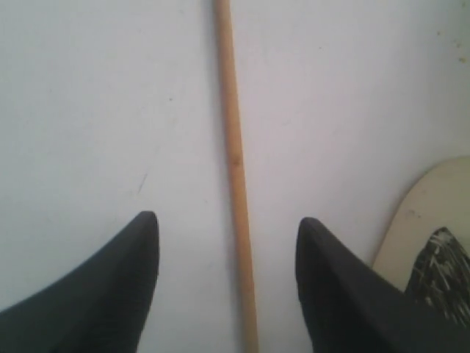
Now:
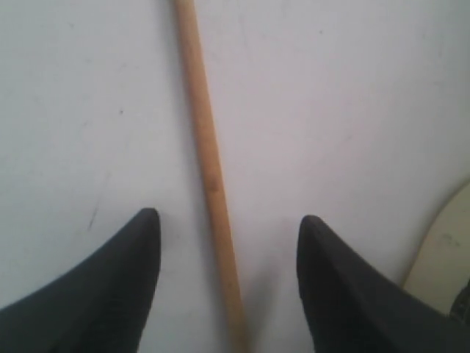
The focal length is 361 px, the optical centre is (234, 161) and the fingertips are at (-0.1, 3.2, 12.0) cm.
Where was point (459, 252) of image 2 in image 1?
[420, 223]
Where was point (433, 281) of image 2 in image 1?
[399, 249]
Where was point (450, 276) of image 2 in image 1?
[412, 243]
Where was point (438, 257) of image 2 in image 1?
[403, 230]
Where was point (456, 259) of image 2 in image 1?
[417, 229]
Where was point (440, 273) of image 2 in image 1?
[404, 241]
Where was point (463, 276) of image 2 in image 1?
[422, 241]
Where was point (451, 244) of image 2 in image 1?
[414, 217]
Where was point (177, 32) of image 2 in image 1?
[218, 41]
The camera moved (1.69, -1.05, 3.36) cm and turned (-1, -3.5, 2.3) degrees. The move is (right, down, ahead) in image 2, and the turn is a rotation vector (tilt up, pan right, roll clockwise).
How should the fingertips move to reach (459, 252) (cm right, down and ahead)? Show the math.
Match in image 1: (420, 223)
Lens distortion: small
With the camera's turn undone = (420, 223) rotated by (1, 3.5, -2.3) degrees = (451, 210)
Shift in y = 210 - 252 = -42 px
Pixels from centre = 210 - 161 = 49 px
Depth = (focal length * move down - pixels from centre * move ahead) / shift = (361 * (-1.05) - 49 * 3.36) / (-42) = (-379.05 - 164.64) / (-42) = -543.69 / (-42) = 12.9 cm
Right of the camera = (x - centre x) * depth / focal length = (459 - 234) * 12.9 / 361 = 8.0 cm
Down from the camera = (y - centre y) * depth / focal length = (252 - 161) * 12.9 / 361 = 3.3 cm
Offset = (right, down, depth) - fingertips = (8.0, 3.3, 12.9) - (-0.1, 3.2, 12.0) = (8.1, 0.1, 0.9) cm
If I closed now, would that point be between the fingertips? no
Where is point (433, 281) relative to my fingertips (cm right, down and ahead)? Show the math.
Match in image 1: (399, 249)
Lens distortion: small
With the camera's turn undone = (399, 249) rotated by (1, 3.5, -2.3) degrees = (429, 238)
Shift in y = 238 - 281 = -43 px
Pixels from centre = 238 - 161 = 77 px
Depth = (focal length * move down - pixels from centre * move ahead) / shift = (361 * (-1.05) - 77 * 3.36) / (-43) = (-379.05 - 258.72) / (-43) = -637.77 / (-43) = 14.8 cm
Right of the camera = (x - centre x) * depth / focal length = (433 - 234) * 14.8 / 361 = 8.2 cm
Down from the camera = (y - centre y) * depth / focal length = (281 - 161) * 14.8 / 361 = 4.9 cm
Offset = (right, down, depth) - fingertips = (8.2, 4.9, 14.8) - (-0.1, 3.2, 12.0) = (8.3, 1.7, 2.8) cm
If I closed now, would that point be between the fingertips? no
